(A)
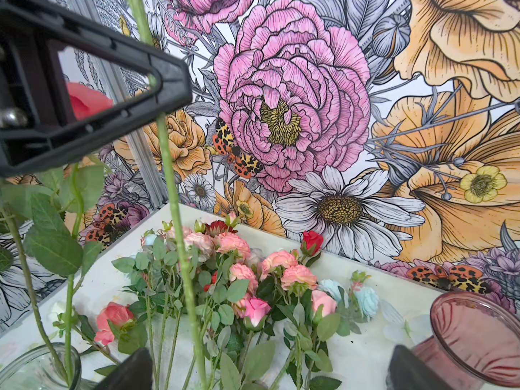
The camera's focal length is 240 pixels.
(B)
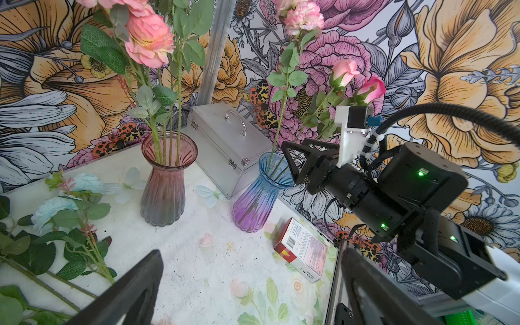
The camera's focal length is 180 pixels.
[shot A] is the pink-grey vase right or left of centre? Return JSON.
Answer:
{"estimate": "right"}
